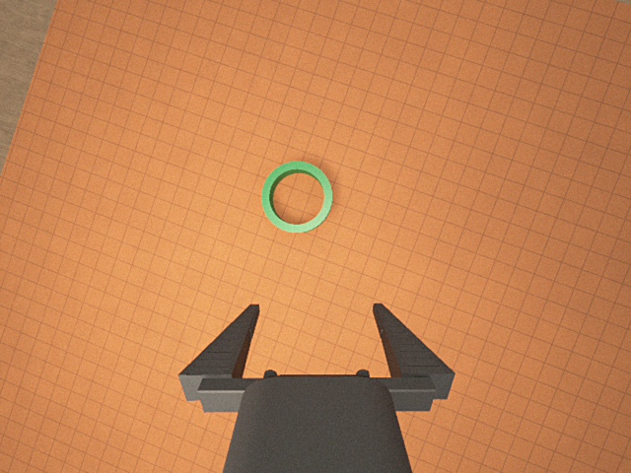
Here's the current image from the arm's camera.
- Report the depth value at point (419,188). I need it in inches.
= 14.3
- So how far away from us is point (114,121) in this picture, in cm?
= 39.3
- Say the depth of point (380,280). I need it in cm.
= 36.9
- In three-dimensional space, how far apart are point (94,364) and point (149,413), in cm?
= 11.5
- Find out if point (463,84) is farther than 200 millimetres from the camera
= Yes
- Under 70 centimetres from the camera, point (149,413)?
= Yes
